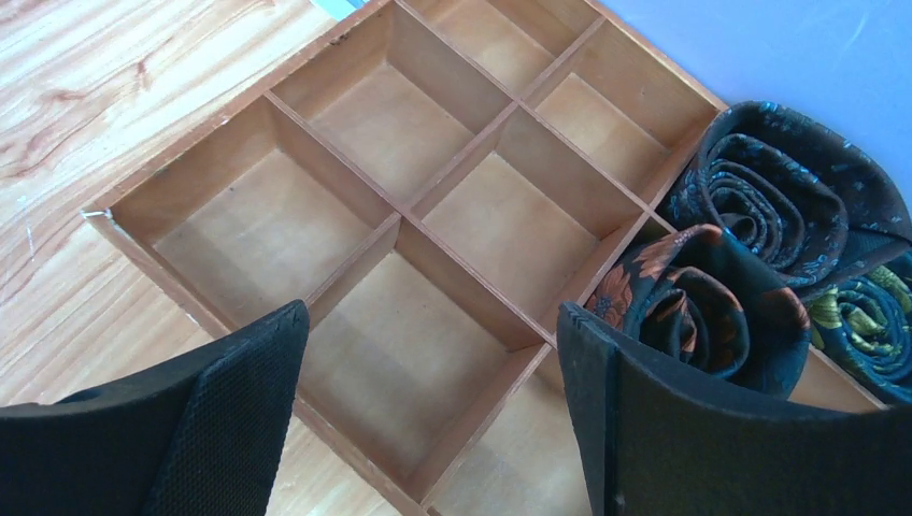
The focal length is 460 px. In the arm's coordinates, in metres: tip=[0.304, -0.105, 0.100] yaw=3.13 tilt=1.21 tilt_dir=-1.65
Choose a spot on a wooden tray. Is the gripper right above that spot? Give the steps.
Wooden tray: pixel (428, 123)
Spot straight below the gripper: (412, 350)
Offset right in the picture ~ 0.006 m
Offset up in the picture ~ 0.129 m
Picture right, in the arm's axes = (cos(yaw), sin(yaw)) = (cos(3.13), sin(3.13)) = (-1.000, 0.012)
Picture up, in the arm's axes = (-sin(yaw), cos(yaw)) = (-0.012, -1.000)
Move = offset right * picture right + offset up * picture up = 0.006 * (-1.000, 0.012) + 0.129 * (-0.012, -1.000) = (-0.008, -0.129) m
New position = tip + move = (0.304, -0.105) + (-0.008, -0.129) = (0.296, -0.234) m
Distance to move = sqrt((-0.008)**2 + (-0.129)**2) = 0.129 m
Lined up (within 0.02 m)? 0.129 >= 0.02, so no
